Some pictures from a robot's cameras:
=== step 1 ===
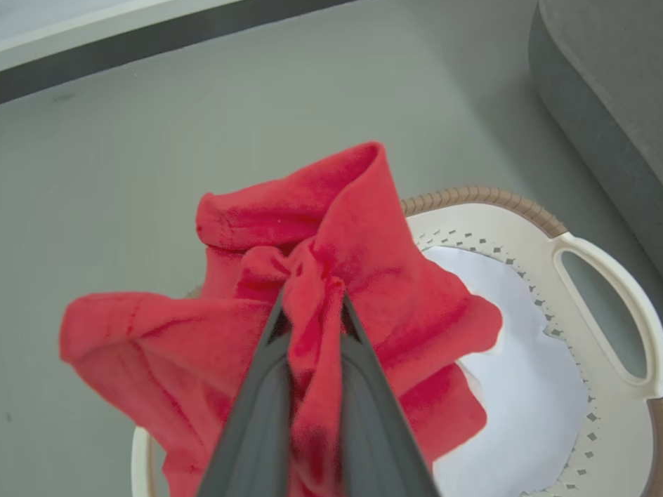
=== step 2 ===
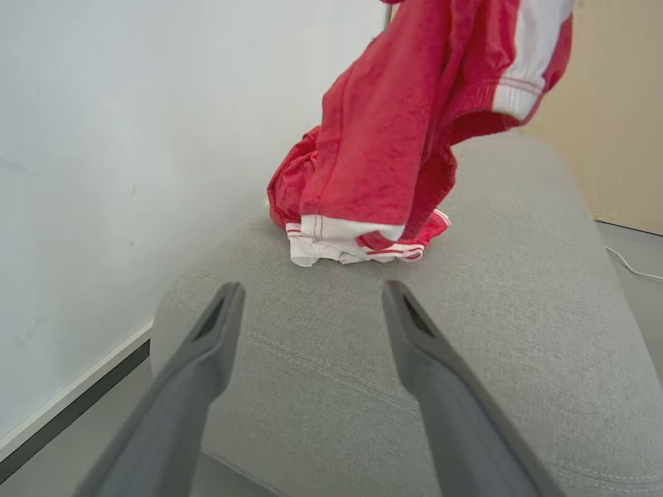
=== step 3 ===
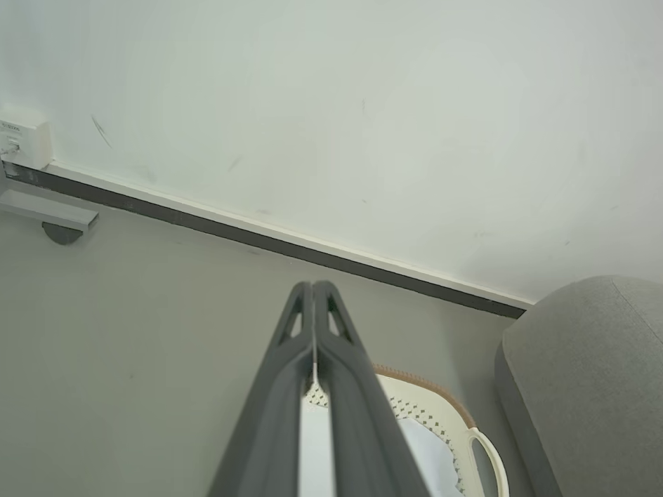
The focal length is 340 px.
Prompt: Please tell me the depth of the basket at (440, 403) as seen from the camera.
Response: Approx. 505 millimetres

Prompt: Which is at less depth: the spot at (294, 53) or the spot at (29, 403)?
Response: The spot at (29, 403)

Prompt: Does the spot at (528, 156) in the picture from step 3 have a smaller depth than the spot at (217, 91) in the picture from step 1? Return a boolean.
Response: False

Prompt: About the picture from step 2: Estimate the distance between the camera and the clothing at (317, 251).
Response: Approx. 397 millimetres

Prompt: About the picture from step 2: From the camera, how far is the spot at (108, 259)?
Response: Approx. 551 millimetres

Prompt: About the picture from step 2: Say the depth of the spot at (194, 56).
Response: Approx. 608 millimetres

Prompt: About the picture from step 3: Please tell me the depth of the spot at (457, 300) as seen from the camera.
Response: Approx. 934 millimetres

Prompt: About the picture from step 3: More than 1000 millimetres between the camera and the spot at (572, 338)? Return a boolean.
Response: False

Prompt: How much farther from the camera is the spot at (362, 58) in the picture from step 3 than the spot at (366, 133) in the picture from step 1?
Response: 136 millimetres

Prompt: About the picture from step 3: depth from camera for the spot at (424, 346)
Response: Approx. 777 millimetres

